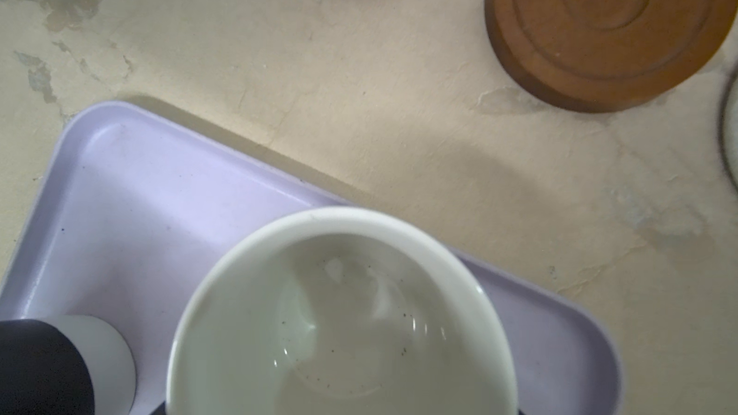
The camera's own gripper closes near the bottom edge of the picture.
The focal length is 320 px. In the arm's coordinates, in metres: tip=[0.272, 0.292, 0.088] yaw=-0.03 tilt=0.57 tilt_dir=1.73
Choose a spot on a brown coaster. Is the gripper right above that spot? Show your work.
Brown coaster: at (602, 30)
Going straight down, the gripper lands at: (347, 348)
Gap right in the picture ≈ 0.126 m
Gap up in the picture ≈ 0.147 m
Picture right, in the arm's axes = (cos(yaw), sin(yaw)) = (cos(-0.03), sin(-0.03)) = (1.000, -0.030)
Picture up, in the arm's axes = (-sin(yaw), cos(yaw)) = (0.030, 1.000)
Move = gap right · picture right + gap up · picture up = 0.126 · (1.000, -0.030) + 0.147 · (0.030, 1.000) = (0.130, 0.143) m
Goal = tip + move = (0.272, 0.292) + (0.130, 0.143) = (0.402, 0.435) m
Distance to move = √(0.130² + 0.143²) = 0.193 m
Lined up (within 0.02 m)? 0.193 ≥ 0.02, so no
